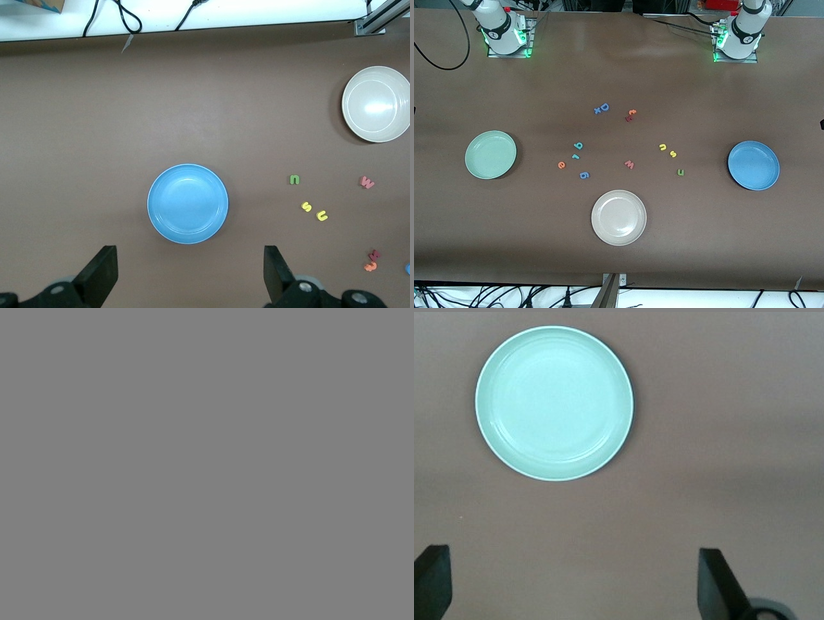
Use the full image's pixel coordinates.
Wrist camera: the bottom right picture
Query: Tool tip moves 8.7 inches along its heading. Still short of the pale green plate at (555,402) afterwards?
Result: yes
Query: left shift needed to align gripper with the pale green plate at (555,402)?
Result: yes
